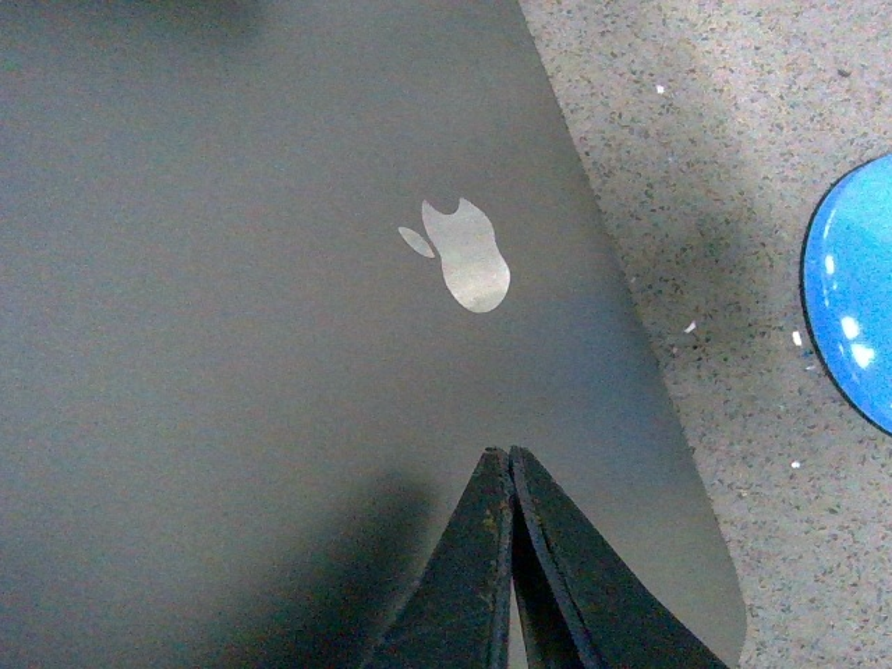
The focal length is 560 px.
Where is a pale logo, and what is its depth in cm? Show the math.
Location: (463, 236)
Edges: (423, 202), (505, 296)
Size in pixels = sqrt((505 - 423)^2 + (296 - 202)^2) = 125 px
True size: about 4.6 cm
Distance from the camera = focal length * true size / size in pixels = 560 * 4.6 / 125 = 20.6 cm
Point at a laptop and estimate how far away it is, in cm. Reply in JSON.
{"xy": [311, 271], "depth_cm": 18.8}
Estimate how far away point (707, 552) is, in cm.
21.1
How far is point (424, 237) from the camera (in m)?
0.20
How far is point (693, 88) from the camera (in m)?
0.25
